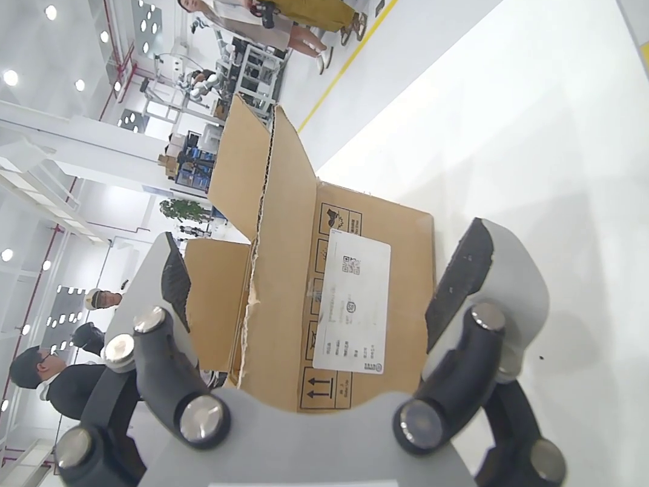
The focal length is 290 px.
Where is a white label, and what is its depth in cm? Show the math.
Location: (355, 292)
Edges: (347, 371), (361, 237)
Apparent size = √((361 − 347)² + (371 − 237)²) = 135 px
True size ≈ 12.3 cm
Depth = focal length × true size ÷ apparent size = 290 × 12.3 ÷ 135 = 26.4 cm
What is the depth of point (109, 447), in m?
0.063
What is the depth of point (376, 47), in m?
2.052
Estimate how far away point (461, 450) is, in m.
0.248
